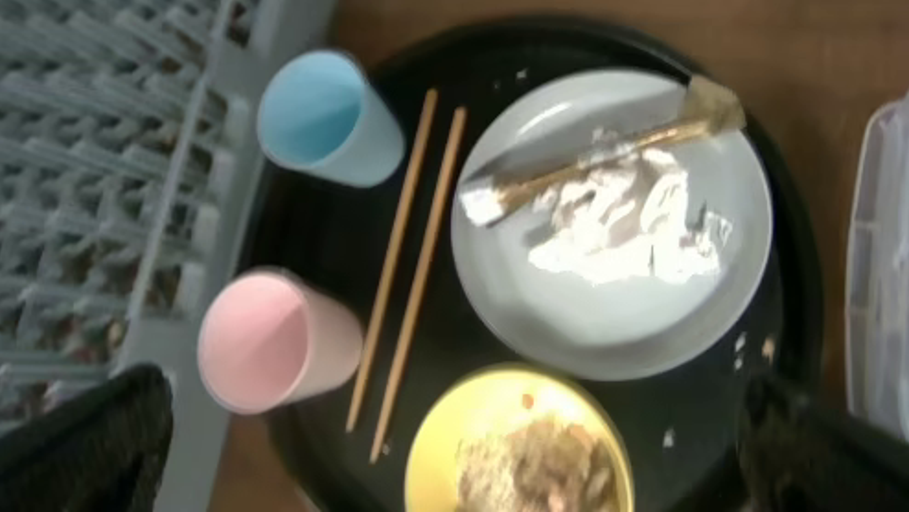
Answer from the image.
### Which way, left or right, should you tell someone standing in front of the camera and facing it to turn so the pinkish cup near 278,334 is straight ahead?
right

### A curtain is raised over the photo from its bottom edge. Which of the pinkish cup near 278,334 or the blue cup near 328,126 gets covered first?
the pinkish cup

